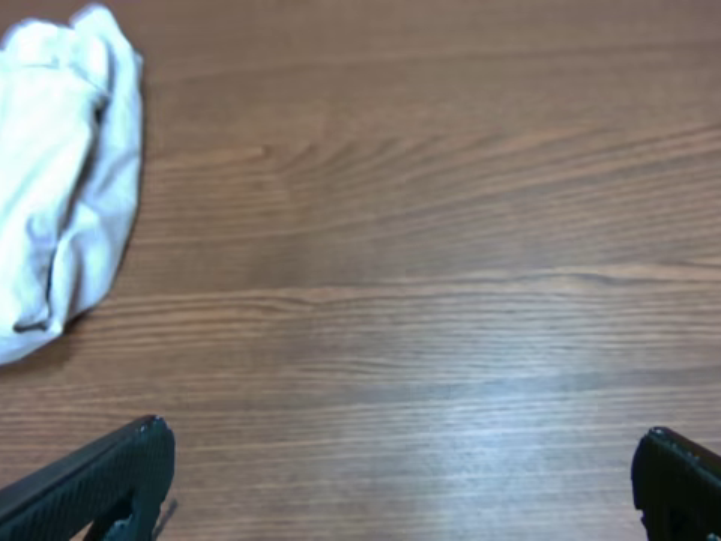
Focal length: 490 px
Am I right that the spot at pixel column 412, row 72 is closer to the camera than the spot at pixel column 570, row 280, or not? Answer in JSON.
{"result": false}
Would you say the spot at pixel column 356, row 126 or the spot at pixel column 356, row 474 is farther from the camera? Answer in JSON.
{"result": "spot at pixel column 356, row 126"}
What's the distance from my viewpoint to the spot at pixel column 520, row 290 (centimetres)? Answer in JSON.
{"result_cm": 30.7}
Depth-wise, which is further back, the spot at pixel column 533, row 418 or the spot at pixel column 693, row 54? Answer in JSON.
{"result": "spot at pixel column 693, row 54"}
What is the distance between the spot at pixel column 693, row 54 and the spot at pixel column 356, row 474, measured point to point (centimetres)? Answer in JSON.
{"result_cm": 42.9}
